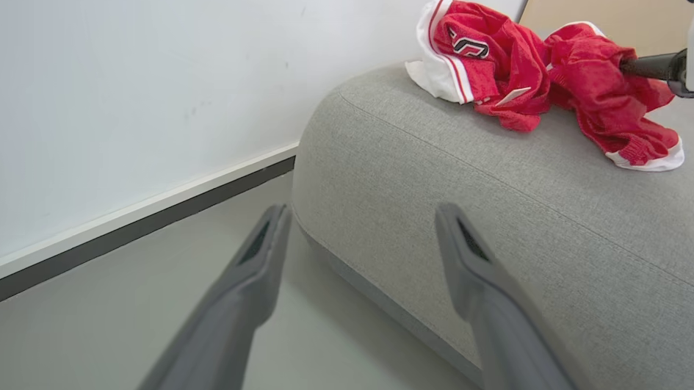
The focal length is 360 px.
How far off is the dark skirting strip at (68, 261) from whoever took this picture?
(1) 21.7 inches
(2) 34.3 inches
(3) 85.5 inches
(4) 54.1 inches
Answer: (1)
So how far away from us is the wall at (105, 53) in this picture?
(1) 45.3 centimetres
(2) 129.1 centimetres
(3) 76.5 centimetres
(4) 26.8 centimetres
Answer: (1)
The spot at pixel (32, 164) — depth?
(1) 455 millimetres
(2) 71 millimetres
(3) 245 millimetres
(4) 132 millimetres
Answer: (1)
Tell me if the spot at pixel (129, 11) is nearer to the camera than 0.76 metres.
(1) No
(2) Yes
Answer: (2)
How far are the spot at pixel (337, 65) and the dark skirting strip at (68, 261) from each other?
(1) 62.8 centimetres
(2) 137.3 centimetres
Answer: (1)
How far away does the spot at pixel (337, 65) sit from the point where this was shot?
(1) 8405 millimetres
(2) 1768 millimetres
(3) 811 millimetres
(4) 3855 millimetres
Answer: (3)
